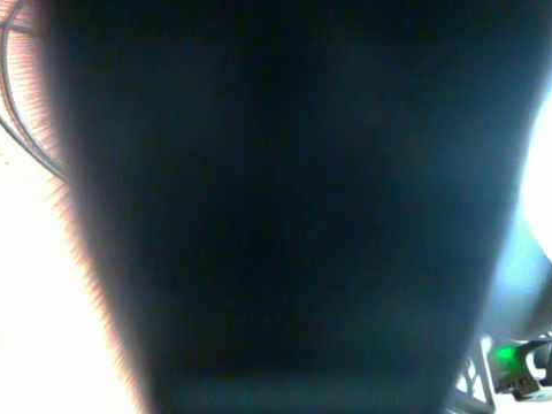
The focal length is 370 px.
Tell me the distance from the viewpoint to the spot at [53, 378].
(1) 12 cm
(2) 25 cm
Answer: (2)
Which one is deeper in the image, the spot at [41, 395] or the spot at [33, 227]?
(1) the spot at [33, 227]
(2) the spot at [41, 395]
Answer: (1)
Nearer to camera: the spot at [2, 259], or the spot at [10, 71]?
(1) the spot at [2, 259]
(2) the spot at [10, 71]
Answer: (1)
Where along the depth axis is the spot at [501, 380], counting from the camera?
(1) 81 cm
(2) 149 cm
(3) 24 cm
(4) 45 cm
Answer: (3)
Checking: how far is the spot at [71, 281] from my camera right now?
(1) 30 cm
(2) 15 cm
Answer: (1)
How far apart are the spot at [41, 395] and the spot at [501, 380] in real space, point to point?
(1) 20 cm
(2) 46 cm
(3) 30 cm
Answer: (3)
What's the as-the-crow-flies distance from the spot at [10, 71] to the spot at [53, 378]?
(1) 25 cm
(2) 15 cm
Answer: (1)
